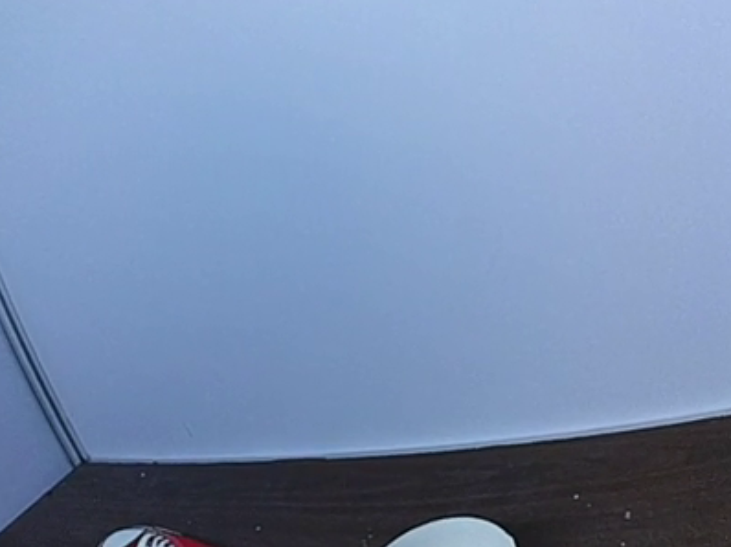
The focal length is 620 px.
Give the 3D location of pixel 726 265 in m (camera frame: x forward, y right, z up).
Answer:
(0.512, 0.334, 0.010)

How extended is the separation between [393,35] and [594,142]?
21.1cm

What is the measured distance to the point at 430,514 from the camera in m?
0.566

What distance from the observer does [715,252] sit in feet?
1.678

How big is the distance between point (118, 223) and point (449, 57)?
0.485 metres

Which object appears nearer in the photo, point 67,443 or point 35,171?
point 35,171

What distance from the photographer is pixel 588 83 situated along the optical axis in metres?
0.510

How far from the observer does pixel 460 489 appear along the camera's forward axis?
1.943ft

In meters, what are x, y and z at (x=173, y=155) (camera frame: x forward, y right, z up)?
(0.709, -0.228, 0.141)

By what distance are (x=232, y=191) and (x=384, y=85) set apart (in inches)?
8.68

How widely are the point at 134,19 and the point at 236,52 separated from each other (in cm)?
15.3

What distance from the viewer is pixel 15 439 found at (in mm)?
928

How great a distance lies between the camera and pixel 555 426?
63.6 cm

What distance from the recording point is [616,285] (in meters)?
0.561

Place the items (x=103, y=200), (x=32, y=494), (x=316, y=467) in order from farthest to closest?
(x=32, y=494) > (x=103, y=200) > (x=316, y=467)

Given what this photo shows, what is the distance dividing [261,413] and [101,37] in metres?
0.525

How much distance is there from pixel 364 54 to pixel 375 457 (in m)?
0.445

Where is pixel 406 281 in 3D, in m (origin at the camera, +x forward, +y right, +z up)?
(0.647, 0.043, -0.009)

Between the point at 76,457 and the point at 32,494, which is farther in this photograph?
the point at 76,457

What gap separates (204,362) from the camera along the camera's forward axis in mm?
804

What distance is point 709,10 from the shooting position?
44.3 cm

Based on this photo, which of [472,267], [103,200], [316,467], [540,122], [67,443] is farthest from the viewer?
[67,443]

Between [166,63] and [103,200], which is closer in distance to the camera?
[166,63]
